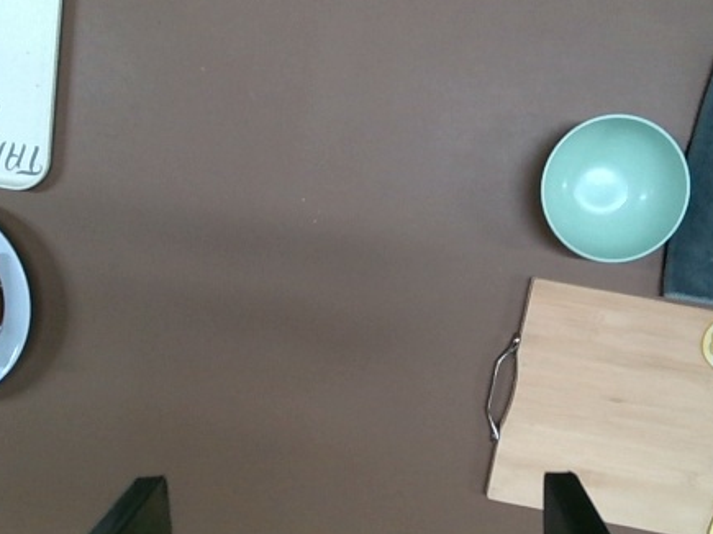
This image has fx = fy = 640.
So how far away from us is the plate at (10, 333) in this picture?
0.675 m.
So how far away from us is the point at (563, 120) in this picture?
0.599 m.
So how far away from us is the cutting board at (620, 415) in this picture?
0.622 m.
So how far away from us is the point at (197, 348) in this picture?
0.679 m.
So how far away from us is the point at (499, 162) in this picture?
0.612 m.
